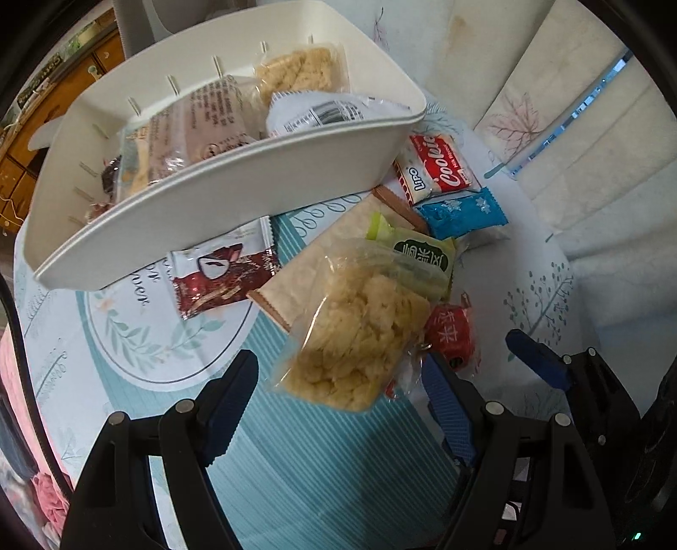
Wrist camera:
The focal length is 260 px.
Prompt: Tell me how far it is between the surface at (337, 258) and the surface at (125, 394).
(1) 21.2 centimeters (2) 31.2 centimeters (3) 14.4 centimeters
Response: 1

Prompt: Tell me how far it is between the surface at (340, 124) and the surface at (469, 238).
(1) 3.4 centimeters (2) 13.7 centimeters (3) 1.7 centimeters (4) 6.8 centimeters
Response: 2

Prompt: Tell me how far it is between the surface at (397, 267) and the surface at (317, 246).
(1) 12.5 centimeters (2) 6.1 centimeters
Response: 2

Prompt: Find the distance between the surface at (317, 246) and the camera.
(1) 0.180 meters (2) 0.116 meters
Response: 1

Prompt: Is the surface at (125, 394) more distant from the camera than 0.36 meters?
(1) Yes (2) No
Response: 2

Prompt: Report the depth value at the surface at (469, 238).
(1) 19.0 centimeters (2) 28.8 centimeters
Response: 1

